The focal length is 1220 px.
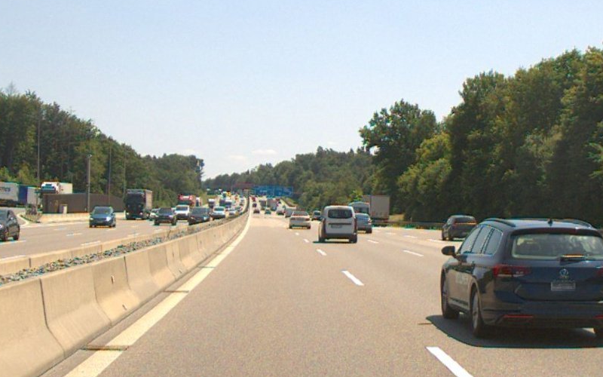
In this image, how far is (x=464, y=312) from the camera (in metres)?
16.6

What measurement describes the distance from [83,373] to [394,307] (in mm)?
9078

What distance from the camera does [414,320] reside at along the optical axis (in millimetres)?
17696

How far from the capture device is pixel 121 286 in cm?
1857

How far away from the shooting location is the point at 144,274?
21957 mm

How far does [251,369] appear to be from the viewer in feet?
39.5

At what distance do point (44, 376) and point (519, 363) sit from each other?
4.83 metres

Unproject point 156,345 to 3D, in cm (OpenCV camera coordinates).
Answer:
(-167, 172, 1395)

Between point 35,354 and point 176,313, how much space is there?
729 cm

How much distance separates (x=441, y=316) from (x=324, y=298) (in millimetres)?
3913

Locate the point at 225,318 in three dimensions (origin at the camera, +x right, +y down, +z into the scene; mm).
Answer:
(-1122, 1829, 17984)

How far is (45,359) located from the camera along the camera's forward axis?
1154 centimetres

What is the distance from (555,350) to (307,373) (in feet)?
11.7

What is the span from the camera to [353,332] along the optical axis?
15.8 m

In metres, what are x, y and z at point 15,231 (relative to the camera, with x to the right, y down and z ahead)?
(-13.53, 1.94, 57.67)

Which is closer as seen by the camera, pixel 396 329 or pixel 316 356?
pixel 316 356

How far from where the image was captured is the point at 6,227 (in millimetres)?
57040

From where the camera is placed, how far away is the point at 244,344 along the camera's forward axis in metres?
14.3

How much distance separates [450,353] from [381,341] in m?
1.26
